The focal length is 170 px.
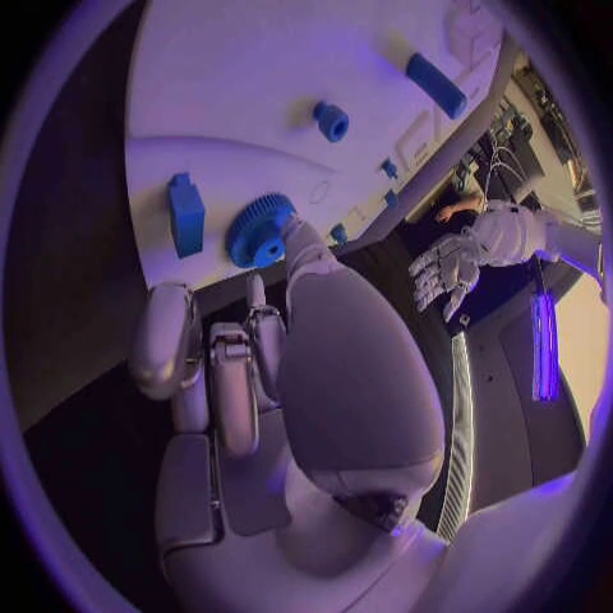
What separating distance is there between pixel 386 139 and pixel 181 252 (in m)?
0.183

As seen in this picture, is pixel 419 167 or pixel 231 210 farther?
pixel 419 167

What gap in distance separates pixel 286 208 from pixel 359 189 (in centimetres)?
12.1

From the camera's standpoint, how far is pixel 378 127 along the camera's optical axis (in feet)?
0.334

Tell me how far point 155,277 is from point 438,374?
1992 millimetres

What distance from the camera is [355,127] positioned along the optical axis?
9.2 centimetres

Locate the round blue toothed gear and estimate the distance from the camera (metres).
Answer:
[261,230], 0.113 metres

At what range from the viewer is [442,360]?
1543 millimetres

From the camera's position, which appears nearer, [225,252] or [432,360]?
[225,252]

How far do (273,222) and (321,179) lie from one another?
0.178 ft

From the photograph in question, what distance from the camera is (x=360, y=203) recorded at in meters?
0.224

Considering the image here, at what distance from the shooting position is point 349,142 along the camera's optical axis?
104mm

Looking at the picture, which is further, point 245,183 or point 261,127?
point 245,183

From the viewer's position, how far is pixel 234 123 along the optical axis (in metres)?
0.049

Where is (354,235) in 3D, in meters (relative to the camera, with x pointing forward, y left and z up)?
(0.343, -0.112, 0.120)

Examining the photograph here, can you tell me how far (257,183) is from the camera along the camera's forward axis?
9.4 centimetres

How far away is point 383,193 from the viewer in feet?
0.794

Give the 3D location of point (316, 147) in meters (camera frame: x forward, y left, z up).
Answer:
(0.086, -0.009, 0.076)
